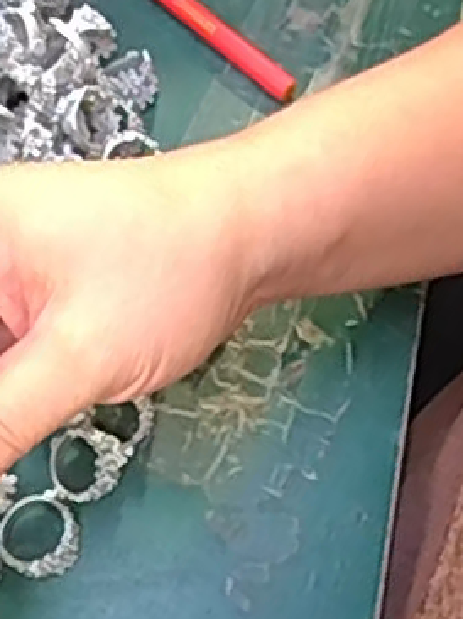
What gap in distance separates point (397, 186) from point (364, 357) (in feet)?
0.294

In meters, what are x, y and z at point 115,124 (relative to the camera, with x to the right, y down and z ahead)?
(-0.041, -0.065, 0.347)

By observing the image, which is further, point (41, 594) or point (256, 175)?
point (41, 594)

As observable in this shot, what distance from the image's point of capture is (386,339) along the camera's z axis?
335 mm

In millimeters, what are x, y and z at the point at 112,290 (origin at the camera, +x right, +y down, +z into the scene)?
(-27, -4, 221)

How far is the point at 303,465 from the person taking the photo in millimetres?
318

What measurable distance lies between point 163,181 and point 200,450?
0.112 meters

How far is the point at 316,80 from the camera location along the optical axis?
0.372m

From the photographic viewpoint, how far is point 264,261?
0.804 feet

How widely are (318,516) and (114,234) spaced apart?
13.2cm

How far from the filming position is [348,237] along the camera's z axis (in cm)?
25.7

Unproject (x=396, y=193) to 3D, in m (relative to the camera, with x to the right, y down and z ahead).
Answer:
(0.042, -0.029, 0.257)

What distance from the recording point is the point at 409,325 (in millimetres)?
336

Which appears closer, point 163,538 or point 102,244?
point 102,244

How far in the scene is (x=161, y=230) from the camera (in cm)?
22.6

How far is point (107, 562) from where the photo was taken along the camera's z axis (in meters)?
0.304

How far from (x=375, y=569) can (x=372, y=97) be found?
0.142m

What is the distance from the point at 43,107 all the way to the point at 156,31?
0.070 metres

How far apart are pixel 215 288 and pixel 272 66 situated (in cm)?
15.6

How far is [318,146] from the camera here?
25.0cm
